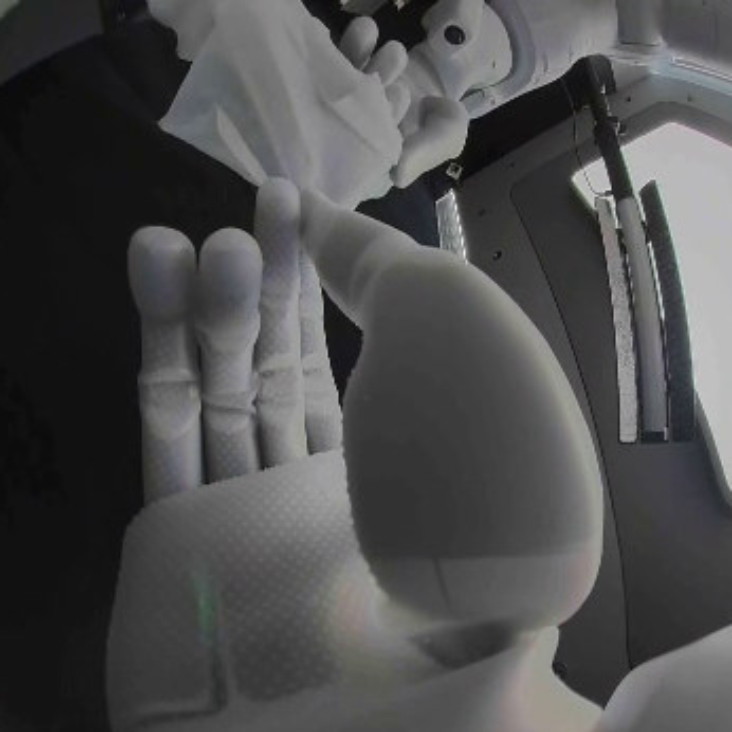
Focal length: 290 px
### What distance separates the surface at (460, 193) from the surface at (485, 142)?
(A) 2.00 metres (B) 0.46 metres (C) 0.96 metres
(B) 0.46 metres

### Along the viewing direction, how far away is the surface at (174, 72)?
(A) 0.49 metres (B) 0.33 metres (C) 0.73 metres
(A) 0.49 metres

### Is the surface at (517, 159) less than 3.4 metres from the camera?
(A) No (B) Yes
(B) Yes

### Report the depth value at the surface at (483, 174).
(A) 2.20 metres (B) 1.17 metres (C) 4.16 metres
(A) 2.20 metres

